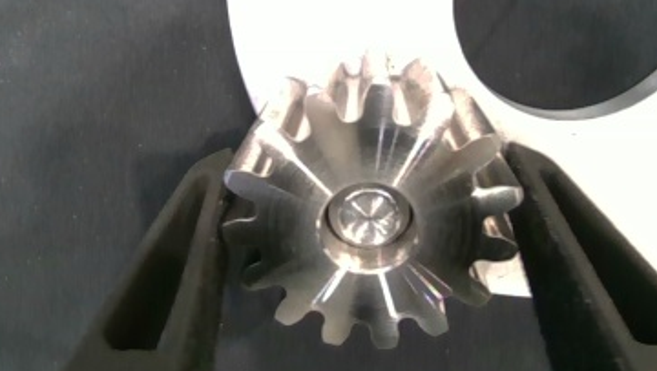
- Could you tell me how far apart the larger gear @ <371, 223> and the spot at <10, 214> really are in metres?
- 0.103 m
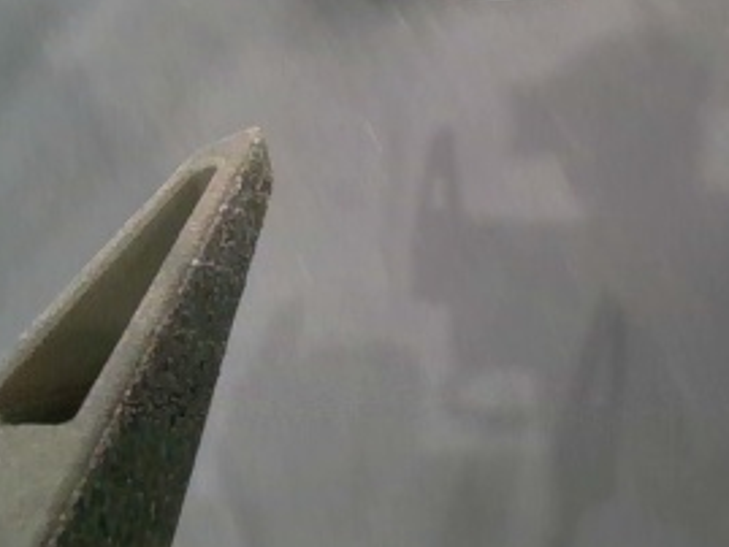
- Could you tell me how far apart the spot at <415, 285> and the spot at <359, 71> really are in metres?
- 0.073 m
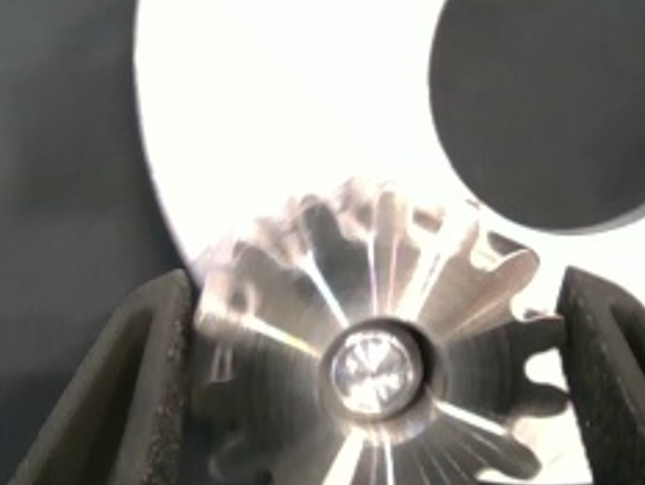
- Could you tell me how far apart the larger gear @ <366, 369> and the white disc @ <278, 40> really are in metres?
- 0.058 m
